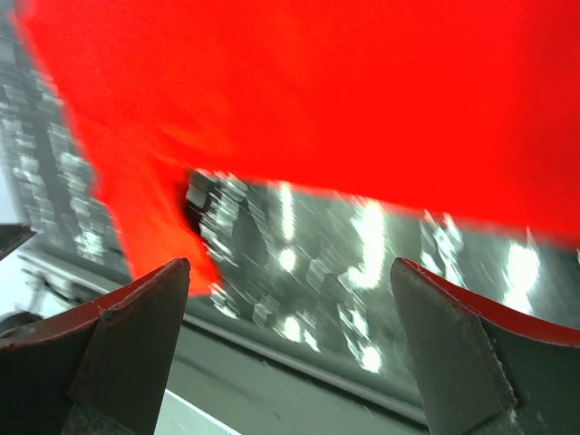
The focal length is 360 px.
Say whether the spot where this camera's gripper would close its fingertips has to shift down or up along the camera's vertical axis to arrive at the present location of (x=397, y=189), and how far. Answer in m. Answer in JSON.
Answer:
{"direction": "up", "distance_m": 0.040}

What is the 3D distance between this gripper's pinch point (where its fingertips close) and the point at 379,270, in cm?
12.4

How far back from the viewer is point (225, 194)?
320 millimetres

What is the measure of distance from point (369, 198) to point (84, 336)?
196 mm

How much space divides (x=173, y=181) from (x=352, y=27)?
0.716ft

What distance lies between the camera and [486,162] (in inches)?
7.73

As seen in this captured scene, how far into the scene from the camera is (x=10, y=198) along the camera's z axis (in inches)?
24.91

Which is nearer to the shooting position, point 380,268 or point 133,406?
point 133,406

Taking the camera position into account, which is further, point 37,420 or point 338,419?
point 338,419

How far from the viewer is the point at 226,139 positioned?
0.30 metres

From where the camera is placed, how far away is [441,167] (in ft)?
0.69

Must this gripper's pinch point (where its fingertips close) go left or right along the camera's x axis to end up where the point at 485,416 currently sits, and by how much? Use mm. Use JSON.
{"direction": "right", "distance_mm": 45}

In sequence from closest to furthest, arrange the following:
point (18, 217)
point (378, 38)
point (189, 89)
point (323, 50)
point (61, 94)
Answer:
point (378, 38), point (323, 50), point (189, 89), point (61, 94), point (18, 217)

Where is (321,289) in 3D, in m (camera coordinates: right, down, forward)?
(0.022, 0.056, 0.290)

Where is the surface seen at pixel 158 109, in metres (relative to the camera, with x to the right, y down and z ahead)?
(-0.126, -0.104, 0.329)

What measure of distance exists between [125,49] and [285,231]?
23.1cm

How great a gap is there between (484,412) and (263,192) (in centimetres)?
23.6

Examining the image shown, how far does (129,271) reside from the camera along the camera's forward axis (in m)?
0.46

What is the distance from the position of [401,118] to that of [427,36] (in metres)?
0.04

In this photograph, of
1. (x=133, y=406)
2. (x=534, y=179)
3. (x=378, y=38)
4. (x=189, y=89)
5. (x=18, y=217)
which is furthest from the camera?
(x=18, y=217)

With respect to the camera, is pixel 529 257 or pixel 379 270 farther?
pixel 379 270

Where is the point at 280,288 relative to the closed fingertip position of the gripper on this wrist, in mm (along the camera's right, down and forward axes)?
(-10, 40, 166)

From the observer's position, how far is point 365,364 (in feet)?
0.94

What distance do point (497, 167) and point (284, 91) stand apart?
0.485ft

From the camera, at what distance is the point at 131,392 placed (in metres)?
0.10

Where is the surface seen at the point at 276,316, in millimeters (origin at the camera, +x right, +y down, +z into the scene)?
(-16, 88, 328)

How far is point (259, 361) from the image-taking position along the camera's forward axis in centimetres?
36.1
